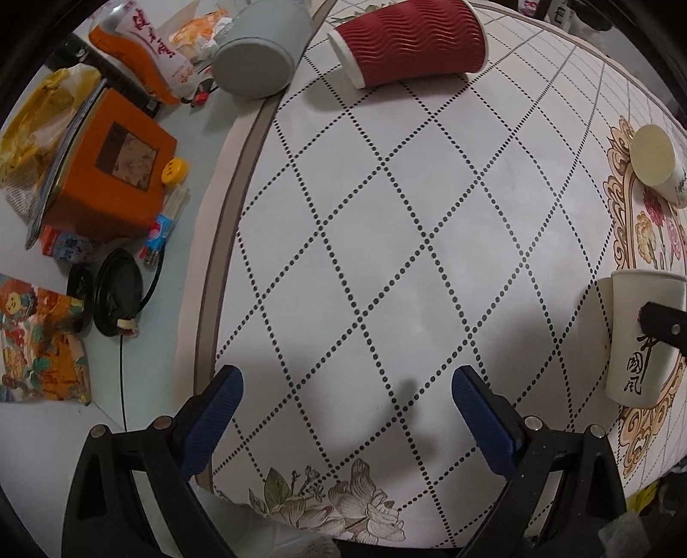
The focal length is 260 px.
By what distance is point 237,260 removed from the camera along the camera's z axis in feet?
0.596

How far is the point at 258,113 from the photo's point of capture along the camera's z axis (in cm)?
19.9

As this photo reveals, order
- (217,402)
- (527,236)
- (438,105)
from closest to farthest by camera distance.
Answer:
(217,402) → (527,236) → (438,105)

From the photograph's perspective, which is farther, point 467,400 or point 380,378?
point 380,378

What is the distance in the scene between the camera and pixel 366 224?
0.548 feet

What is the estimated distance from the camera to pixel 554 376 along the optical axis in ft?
0.432

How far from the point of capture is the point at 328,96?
0.615 feet

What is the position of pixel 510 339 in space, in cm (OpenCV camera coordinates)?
(10.5, 3.1, 14.2)

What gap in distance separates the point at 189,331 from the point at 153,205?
0.437 ft

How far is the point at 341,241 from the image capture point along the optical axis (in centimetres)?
16.9

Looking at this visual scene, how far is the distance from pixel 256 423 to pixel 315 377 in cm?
6.0

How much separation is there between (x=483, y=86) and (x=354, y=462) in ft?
1.077

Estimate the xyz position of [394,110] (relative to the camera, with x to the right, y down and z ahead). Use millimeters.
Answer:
(40, -145, 174)

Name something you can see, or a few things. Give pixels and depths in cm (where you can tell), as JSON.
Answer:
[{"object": "tablecloth", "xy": [386, 214], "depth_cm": 16.5}, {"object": "grey cup", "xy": [257, 49]}, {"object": "orange box", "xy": [109, 171]}]

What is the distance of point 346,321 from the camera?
6.39 inches

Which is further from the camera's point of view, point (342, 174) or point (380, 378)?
point (342, 174)

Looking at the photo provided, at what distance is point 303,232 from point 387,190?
6.4 centimetres

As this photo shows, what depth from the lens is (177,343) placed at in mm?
190
